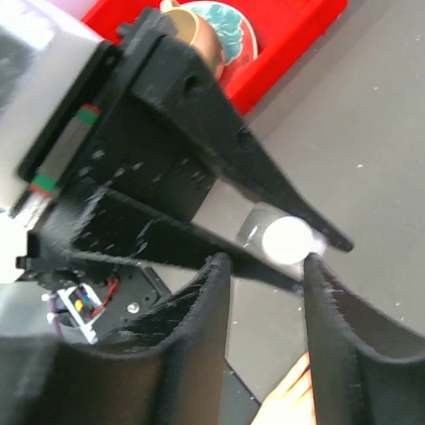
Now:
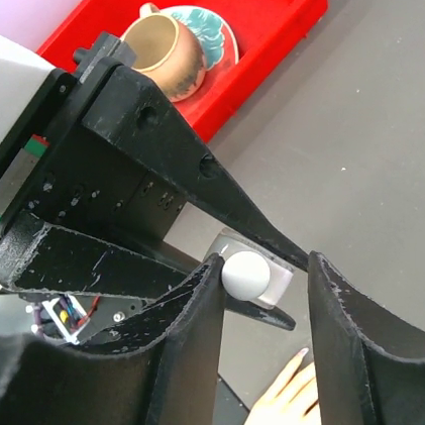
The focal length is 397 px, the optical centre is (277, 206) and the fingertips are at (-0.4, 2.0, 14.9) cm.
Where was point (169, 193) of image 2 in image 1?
[200, 172]
